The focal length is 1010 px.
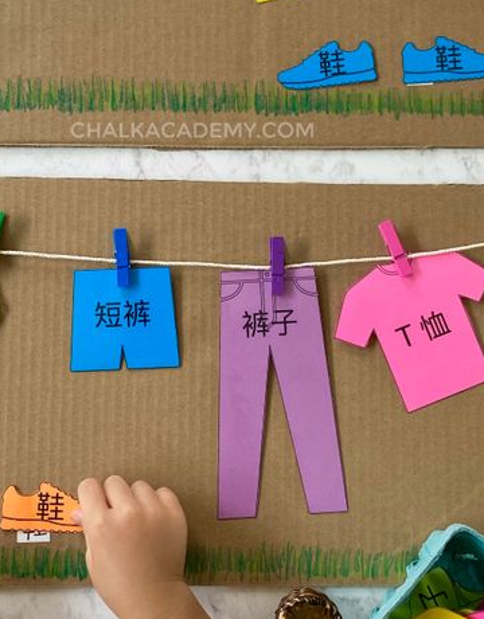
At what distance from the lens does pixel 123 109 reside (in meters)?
0.78

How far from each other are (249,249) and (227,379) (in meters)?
0.10

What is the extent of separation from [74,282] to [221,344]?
124 mm

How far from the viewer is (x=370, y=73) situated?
783mm

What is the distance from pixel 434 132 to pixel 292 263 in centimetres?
15

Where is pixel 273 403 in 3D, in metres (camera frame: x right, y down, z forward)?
(0.02, 0.07, 0.80)

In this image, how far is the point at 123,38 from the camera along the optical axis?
777 mm

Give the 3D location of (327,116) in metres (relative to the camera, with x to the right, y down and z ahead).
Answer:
(0.07, -0.15, 0.79)

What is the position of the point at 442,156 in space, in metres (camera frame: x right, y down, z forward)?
(0.16, -0.12, 0.80)

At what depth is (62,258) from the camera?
79 centimetres

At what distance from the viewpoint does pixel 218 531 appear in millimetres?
806

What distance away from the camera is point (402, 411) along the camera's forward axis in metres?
0.80

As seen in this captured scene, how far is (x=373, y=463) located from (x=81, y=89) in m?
0.37

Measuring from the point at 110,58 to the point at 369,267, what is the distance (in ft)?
0.86

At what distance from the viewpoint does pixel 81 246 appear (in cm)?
79

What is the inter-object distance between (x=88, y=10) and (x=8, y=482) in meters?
0.37

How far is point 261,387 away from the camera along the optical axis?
2.61 feet

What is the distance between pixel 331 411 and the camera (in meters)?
0.80
